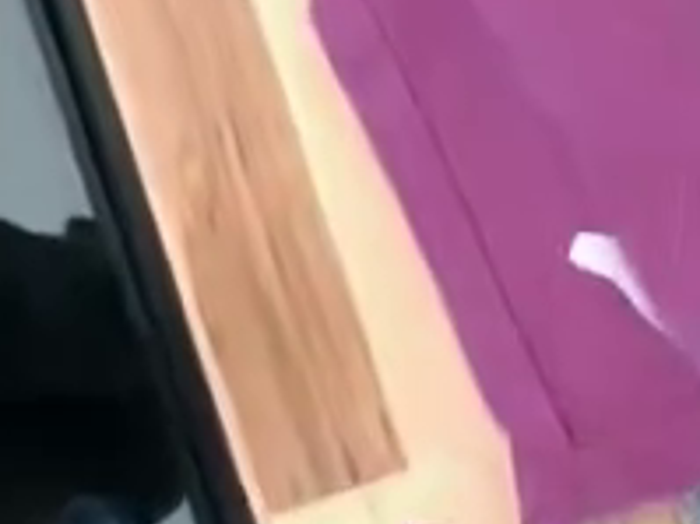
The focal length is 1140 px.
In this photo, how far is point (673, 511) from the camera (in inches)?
8.07

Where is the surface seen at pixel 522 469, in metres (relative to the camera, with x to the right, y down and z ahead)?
(0.035, 0.042, 0.225)

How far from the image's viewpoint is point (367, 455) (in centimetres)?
25.3

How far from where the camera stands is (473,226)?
9.00 inches

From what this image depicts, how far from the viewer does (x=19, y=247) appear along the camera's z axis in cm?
95.8

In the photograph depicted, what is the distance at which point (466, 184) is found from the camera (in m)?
0.230

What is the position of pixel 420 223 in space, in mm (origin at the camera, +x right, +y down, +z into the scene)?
(15, -8, 237)

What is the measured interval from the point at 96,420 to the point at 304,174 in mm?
760

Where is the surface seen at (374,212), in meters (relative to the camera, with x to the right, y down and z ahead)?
(0.006, -0.010, 0.247)

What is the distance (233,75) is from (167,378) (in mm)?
77

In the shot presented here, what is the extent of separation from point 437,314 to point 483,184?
0.030 m

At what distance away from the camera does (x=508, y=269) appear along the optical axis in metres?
0.224

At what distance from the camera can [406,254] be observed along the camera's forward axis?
0.242 metres

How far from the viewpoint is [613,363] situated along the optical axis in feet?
0.690

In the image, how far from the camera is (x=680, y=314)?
0.624 ft
